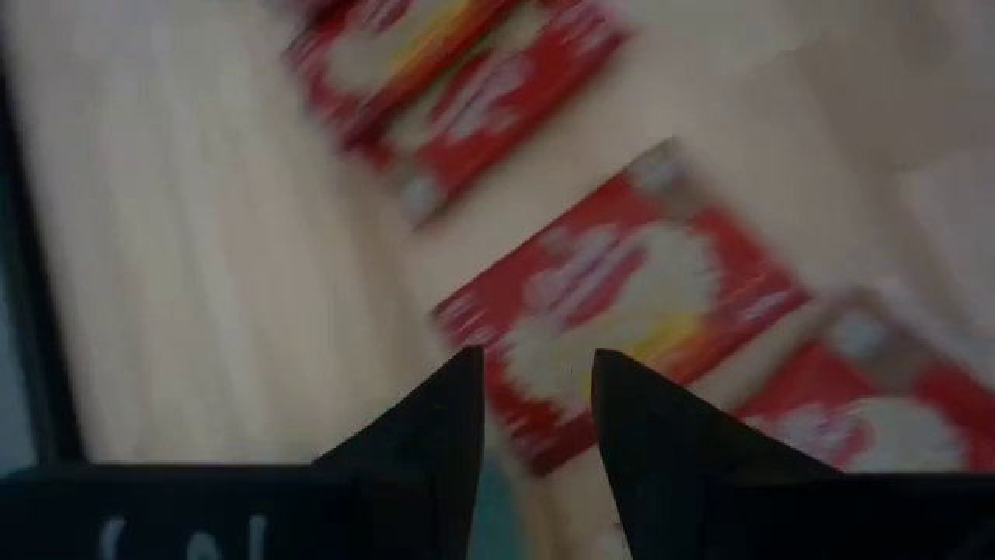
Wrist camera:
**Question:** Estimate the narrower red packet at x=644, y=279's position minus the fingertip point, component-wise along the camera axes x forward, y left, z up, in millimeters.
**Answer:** (144, -62, 22)

